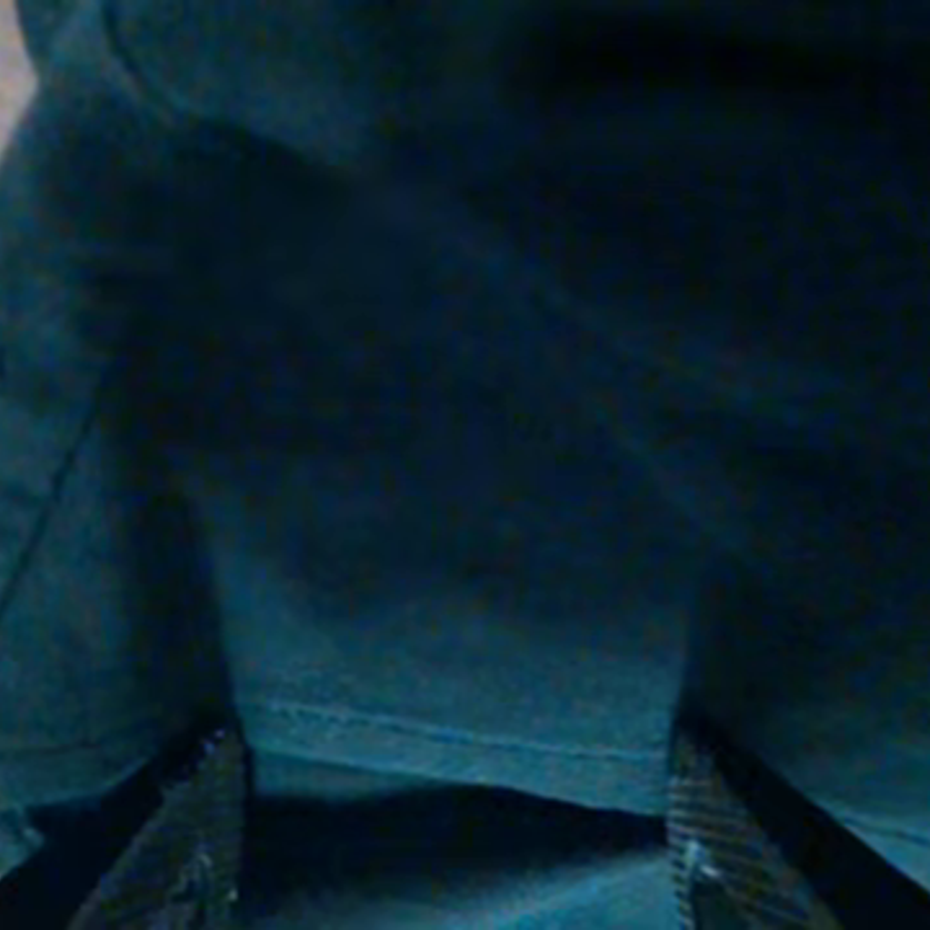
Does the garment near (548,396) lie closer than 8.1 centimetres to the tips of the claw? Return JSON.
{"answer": true}
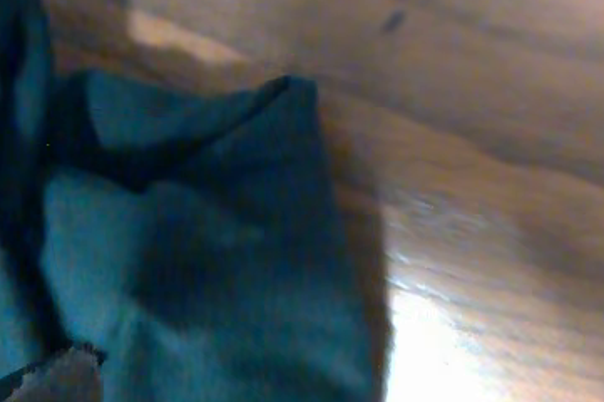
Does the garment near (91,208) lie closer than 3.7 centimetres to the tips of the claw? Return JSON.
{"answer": false}
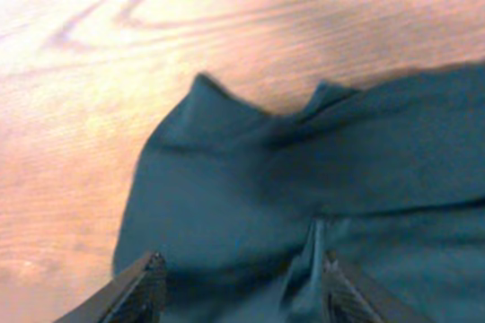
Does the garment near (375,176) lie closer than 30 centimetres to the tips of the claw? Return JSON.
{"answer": true}
